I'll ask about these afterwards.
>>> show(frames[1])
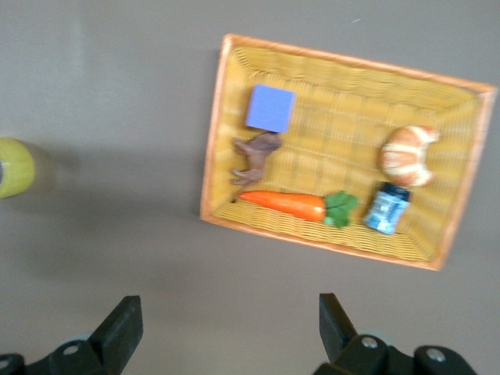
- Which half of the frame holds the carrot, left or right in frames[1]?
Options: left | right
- right
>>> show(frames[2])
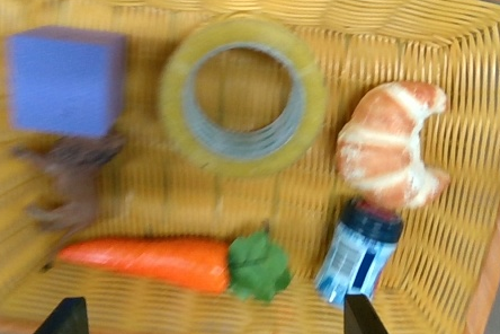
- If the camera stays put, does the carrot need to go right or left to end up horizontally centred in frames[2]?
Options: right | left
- right
